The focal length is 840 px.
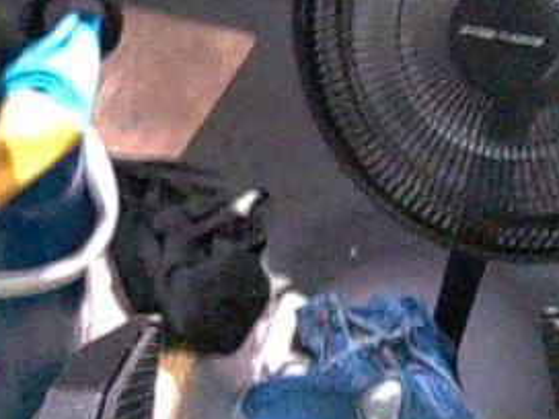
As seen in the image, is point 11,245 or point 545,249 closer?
point 11,245

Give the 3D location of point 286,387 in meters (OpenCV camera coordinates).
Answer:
(0.006, 0.172, 0.802)

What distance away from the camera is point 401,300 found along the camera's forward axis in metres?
0.866

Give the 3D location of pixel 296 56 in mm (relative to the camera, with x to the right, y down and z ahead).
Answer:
(13, -117, 641)

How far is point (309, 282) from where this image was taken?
38.78 inches

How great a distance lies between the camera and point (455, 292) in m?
0.810

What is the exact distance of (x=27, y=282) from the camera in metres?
0.455

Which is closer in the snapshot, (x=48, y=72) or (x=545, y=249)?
(x=48, y=72)

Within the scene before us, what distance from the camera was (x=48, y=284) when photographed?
1.541 ft

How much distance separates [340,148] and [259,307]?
160 mm

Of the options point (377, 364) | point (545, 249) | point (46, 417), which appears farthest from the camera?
point (377, 364)

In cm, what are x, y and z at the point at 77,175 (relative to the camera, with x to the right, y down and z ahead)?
(-11.3, -1.9, 46.3)

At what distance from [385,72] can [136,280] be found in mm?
251

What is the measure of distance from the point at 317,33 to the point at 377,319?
1.107 feet

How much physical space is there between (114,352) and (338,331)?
76.8 cm

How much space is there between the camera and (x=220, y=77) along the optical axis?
4.025 feet

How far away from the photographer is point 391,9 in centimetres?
59.9

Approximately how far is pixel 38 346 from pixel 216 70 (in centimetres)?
76.0

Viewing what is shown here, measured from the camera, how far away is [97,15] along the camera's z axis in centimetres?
48.5

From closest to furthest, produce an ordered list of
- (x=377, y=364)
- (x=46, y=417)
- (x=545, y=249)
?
(x=46, y=417) → (x=545, y=249) → (x=377, y=364)

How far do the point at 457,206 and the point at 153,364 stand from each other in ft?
1.774

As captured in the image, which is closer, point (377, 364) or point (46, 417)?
point (46, 417)

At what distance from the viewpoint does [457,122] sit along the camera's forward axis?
604 mm
